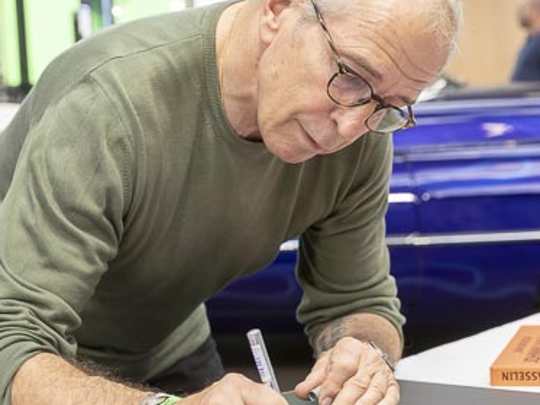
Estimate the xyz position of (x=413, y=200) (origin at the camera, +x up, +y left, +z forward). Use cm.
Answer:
(1, -47, 390)

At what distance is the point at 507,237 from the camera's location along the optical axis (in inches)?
155

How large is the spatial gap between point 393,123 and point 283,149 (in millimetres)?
143

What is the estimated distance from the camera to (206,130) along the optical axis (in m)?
1.56

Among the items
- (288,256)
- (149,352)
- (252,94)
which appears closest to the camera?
(252,94)

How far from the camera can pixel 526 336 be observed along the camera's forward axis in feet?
5.34

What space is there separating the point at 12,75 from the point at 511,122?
689 cm

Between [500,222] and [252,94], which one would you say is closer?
[252,94]

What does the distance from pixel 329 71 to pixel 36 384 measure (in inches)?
19.3

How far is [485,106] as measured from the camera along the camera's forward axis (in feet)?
13.6

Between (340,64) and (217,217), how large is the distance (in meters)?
0.33

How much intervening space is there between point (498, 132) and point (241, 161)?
2.62 metres

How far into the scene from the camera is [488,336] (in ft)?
5.67

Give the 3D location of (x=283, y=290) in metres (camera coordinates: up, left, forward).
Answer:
(-0.29, -0.04, 3.97)

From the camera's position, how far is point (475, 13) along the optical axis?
47.2ft

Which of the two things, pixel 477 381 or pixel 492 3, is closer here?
pixel 477 381

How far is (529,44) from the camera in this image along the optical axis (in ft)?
21.9

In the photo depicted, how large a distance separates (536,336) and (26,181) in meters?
0.71

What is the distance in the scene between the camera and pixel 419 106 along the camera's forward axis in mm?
4110

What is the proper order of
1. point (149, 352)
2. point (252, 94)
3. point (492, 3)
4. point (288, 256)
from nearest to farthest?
point (252, 94) < point (149, 352) < point (288, 256) < point (492, 3)

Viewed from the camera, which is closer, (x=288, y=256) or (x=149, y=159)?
(x=149, y=159)

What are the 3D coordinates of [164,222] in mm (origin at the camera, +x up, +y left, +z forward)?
(-26, 140, 1573)

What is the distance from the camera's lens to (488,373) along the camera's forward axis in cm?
150
